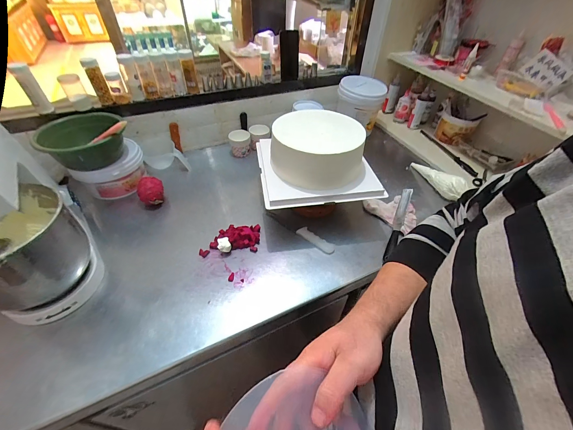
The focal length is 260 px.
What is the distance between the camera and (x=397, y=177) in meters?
1.01

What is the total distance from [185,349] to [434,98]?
4.720 ft

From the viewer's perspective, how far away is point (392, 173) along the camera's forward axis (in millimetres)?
1026

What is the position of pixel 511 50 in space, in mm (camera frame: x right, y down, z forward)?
(848, -620, 970)

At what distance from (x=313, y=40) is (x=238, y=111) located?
109.0cm

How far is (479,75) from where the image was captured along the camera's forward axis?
1004 mm

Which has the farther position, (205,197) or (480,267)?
(205,197)

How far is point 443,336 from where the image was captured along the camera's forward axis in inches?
8.38

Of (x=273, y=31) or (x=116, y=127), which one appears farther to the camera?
(x=273, y=31)

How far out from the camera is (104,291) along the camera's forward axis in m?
0.65

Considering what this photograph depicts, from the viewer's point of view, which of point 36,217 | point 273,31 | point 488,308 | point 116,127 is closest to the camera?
point 488,308

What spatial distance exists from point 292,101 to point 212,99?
0.35 metres

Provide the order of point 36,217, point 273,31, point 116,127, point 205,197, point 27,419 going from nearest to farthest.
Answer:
point 27,419
point 36,217
point 116,127
point 205,197
point 273,31

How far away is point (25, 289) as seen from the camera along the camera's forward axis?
533mm

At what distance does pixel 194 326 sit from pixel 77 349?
239 mm

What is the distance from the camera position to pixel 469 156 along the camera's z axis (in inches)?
43.08

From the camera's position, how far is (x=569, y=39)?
819 mm

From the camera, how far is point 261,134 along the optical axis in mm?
1079

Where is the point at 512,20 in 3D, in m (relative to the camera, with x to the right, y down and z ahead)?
(0.871, -0.746, 0.991)

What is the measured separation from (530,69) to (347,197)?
0.84 m

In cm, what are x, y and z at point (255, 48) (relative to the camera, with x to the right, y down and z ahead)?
(-23.6, -131.0, 206.8)

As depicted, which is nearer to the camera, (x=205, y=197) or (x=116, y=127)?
(x=116, y=127)

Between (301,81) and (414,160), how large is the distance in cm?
61.1
